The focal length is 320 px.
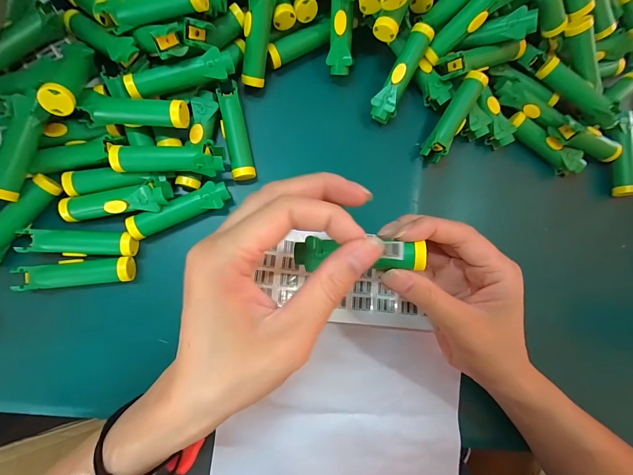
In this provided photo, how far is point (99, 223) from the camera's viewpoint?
262 millimetres

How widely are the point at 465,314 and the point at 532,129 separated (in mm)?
209

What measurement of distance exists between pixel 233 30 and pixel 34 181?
19.3 centimetres

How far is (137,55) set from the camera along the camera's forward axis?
246mm

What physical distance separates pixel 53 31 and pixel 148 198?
0.524ft

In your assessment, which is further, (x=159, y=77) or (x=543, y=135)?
(x=543, y=135)

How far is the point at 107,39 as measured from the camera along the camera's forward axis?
24.0 cm

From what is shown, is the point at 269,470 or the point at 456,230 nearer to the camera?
the point at 456,230

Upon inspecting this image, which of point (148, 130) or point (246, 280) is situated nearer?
point (246, 280)

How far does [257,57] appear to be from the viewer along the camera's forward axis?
26.4cm

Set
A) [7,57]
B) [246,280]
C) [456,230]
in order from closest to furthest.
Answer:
[246,280], [456,230], [7,57]

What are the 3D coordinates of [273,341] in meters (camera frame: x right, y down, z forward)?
(-0.019, 0.045, 0.137)

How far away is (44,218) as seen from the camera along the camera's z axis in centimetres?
25.0

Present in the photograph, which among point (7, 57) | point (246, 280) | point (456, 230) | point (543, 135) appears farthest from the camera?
point (543, 135)

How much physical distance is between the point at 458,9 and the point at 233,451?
409mm

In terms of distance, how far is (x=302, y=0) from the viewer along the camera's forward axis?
0.837ft

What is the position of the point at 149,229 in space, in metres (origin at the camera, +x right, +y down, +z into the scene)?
(-0.133, -0.006, 0.253)

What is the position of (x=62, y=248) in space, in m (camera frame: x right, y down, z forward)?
(-0.195, 0.008, 0.245)

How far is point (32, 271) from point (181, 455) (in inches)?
6.70

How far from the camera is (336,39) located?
268 millimetres

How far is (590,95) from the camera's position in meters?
0.292

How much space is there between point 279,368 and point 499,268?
146mm

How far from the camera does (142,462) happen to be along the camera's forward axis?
159 millimetres
